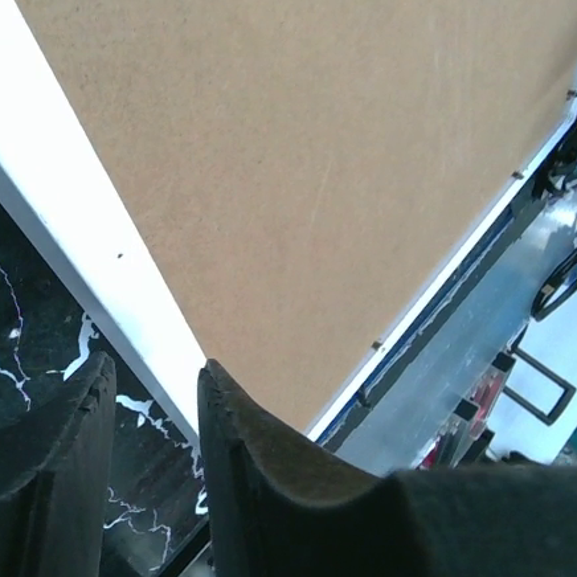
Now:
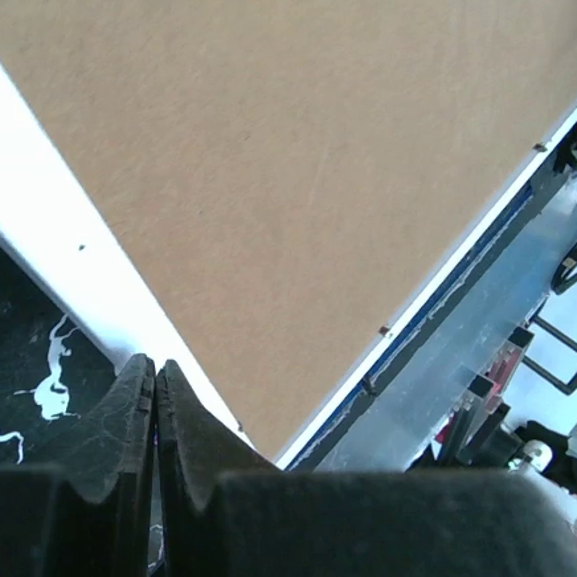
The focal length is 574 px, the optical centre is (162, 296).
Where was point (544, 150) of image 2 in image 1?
[521, 177]
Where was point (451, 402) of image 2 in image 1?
[438, 426]
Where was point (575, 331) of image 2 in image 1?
[553, 362]
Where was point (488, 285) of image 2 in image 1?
[473, 306]
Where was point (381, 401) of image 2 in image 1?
[373, 417]
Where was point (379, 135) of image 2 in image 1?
[379, 143]
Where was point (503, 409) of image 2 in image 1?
[488, 435]
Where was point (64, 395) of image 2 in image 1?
hidden
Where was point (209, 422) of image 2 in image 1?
on the gripper
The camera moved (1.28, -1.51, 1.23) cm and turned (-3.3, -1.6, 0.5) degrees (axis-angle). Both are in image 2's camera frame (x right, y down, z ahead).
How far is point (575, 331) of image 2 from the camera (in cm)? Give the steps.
Match in image 1: (553, 362)
Lens distortion: small
Corrected for the turn = (553, 362) rotated by (3.3, 1.6, -0.5) degrees = (575, 326)
Parallax in y = 326 - 331 = -5 px, too small to triangulate
Estimated depth: about 229.5 cm
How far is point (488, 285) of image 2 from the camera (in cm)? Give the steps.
Match in image 1: (473, 306)
Lens distortion: small
Corrected for the turn = (473, 306) rotated by (3.3, 1.6, -0.5) degrees = (494, 270)
Parallax in y = 270 - 285 = -15 px
Pixels from centre = 270 - 296 = -26 px
Depth = (focal length * move down - pixels from centre * move ahead) / parallax = (574 * (-1.51) - (-26) * 1.23) / (-15) = (-866.74 - (-31.98)) / (-15) = -834.76 / (-15) = 55.7 cm
